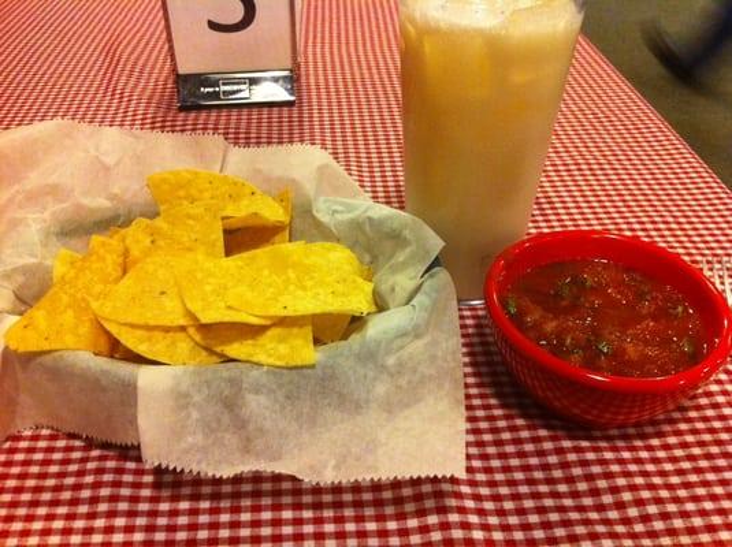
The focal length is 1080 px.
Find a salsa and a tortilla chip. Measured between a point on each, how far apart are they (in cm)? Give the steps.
Salsa: pixel (606, 317), depth ≈ 48.9 cm
Tortilla chip: pixel (300, 282), depth ≈ 49.0 cm
Gap across the image ≈ 14.0 cm
Depth gap = 49.0 − 48.9 = 0.1 cm
Total distance = √(gap across the image² + depth gap²) = √(14.0² + 0.1²) = 14.0 cm
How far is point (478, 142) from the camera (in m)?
0.522
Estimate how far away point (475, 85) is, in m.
0.502
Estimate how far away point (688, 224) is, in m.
0.633
